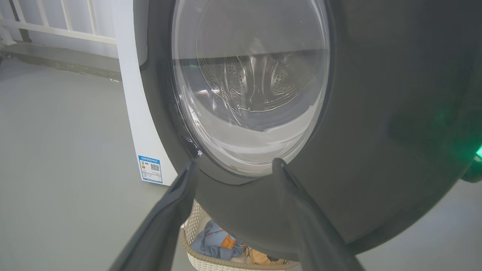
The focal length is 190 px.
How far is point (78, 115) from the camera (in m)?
0.87
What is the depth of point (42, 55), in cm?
115.6
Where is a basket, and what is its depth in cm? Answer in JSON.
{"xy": [208, 261], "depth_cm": 36.0}
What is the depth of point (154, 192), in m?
0.61
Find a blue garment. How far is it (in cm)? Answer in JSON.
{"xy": [206, 245], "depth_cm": 46.1}
